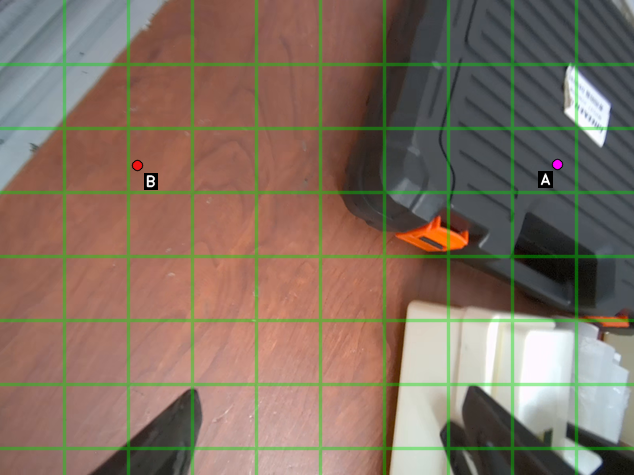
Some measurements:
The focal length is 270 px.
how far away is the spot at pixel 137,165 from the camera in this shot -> 7.6 in
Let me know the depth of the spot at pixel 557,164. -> 7.8 in
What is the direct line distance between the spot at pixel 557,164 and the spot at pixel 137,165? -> 12.3 in
